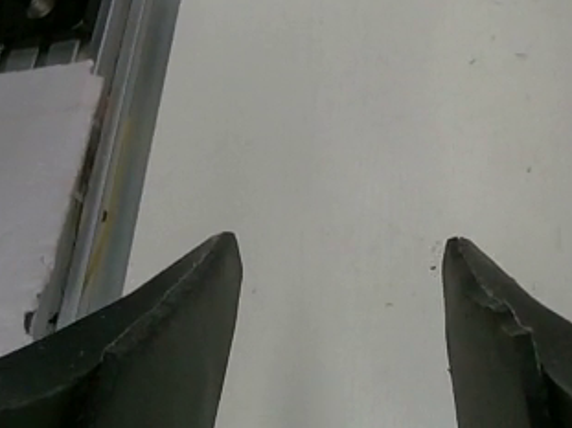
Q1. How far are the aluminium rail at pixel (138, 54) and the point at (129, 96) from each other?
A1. 3.3 cm

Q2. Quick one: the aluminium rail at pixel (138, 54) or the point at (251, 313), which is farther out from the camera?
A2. the aluminium rail at pixel (138, 54)

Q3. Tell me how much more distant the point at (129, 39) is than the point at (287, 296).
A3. 12.6 cm

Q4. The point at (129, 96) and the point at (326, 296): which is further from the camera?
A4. the point at (129, 96)

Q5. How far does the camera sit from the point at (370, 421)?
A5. 29.4 cm

